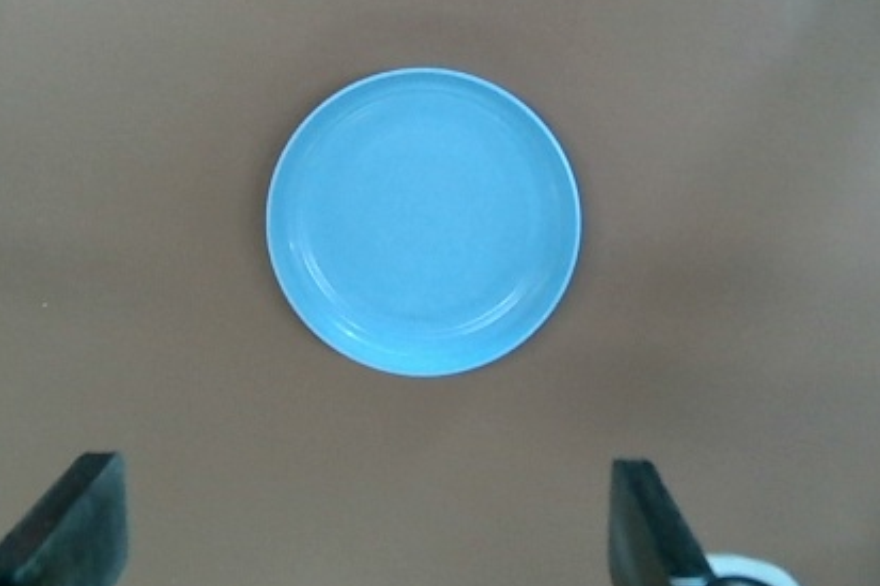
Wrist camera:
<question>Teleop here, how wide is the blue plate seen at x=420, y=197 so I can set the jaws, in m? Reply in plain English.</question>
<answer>Measured across, the blue plate seen at x=420, y=197 comes to 0.201 m.</answer>
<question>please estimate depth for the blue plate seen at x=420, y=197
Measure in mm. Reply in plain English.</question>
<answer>The camera sees the blue plate seen at x=420, y=197 at a depth of 538 mm.</answer>
